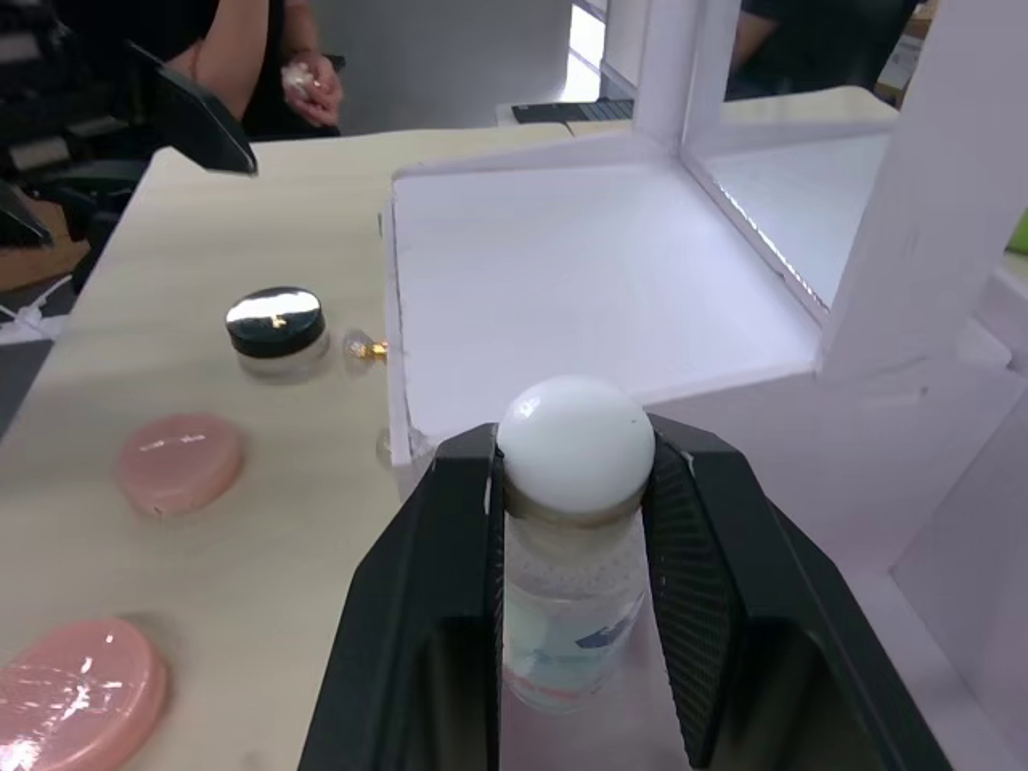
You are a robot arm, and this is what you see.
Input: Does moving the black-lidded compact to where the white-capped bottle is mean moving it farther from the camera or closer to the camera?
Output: closer
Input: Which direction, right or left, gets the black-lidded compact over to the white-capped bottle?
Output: right
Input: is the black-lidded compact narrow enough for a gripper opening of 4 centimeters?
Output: nope
